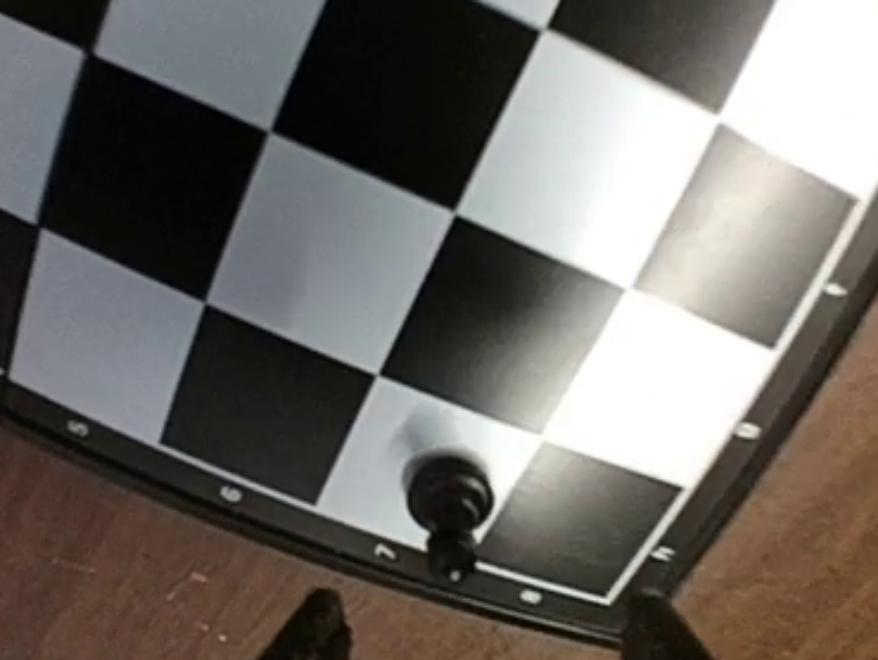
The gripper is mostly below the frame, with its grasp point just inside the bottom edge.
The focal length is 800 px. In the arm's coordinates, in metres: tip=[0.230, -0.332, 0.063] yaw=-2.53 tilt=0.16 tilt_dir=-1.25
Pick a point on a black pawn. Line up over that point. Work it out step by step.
Black pawn: at (449, 499)
Going straight down, the gripper lands at: (477, 442)
Offset right in the image ≈ -0.006 m
Offset up in the image ≈ -0.008 m
Image right, in the arm's axes = (cos(yaw), sin(yaw)) = (cos(-2.53), sin(-2.53)) = (-0.819, -0.574)
Image up, in the arm's axes = (-sin(yaw), cos(yaw)) = (0.574, -0.819)
Move = offset right × image right + offset up × image up = -0.006 × (-0.819, -0.574) + (-0.008) × (0.574, -0.819) = (0.000, 0.010) m
Target = tip + move = (0.230, -0.332) + (0.000, 0.010) = (0.230, -0.322) m
Distance to move = √(0.000² + 0.010²) = 0.010 m
Lined up before moving (within 0.02 m)? 0.010 < 0.02, so yes
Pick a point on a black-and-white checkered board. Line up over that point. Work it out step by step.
Black-and-white checkered board: at (271, 221)
Going straight down, the gripper lands at: (477, 442)
Offset right in the image ≈ -0.033 m
Offset up in the image ≈ 0.042 m
Image right, in the arm's axes = (cos(yaw), sin(yaw)) = (cos(-2.53), sin(-2.53)) = (-0.819, -0.574)
Image up, in the arm's axes = (-sin(yaw), cos(yaw)) = (0.574, -0.819)
Move = offset right × image right + offset up × image up = -0.033 × (-0.819, -0.574) + 0.042 × (0.574, -0.819) = (0.051, -0.015) m
Target = tip + move = (0.230, -0.332) + (0.051, -0.015) = (0.281, -0.347) m
Distance to move = √(0.051² + (-0.015)²) = 0.053 m
Lined up before moving (within 0.02 m)? 0.053 ≥ 0.02, so no
